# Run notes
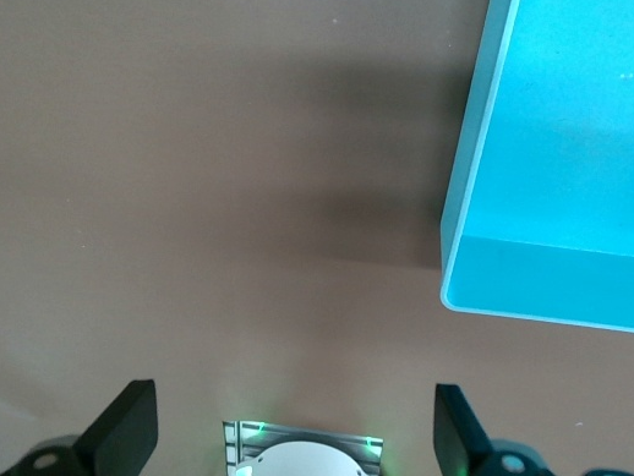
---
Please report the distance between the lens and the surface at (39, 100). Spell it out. Four hundred nine millimetres.
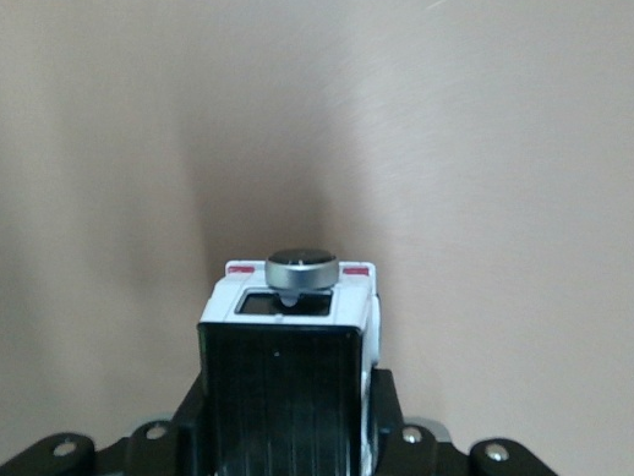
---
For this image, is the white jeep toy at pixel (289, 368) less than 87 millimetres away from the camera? No.
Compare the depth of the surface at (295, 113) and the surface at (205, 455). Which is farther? The surface at (295, 113).
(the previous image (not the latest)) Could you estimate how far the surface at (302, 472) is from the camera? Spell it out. Five hundred fifty millimetres.
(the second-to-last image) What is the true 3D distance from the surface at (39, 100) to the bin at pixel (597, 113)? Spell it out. Four hundred sixty-one millimetres.
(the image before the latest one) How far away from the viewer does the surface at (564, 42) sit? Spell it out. Three hundred thirty-six millimetres.
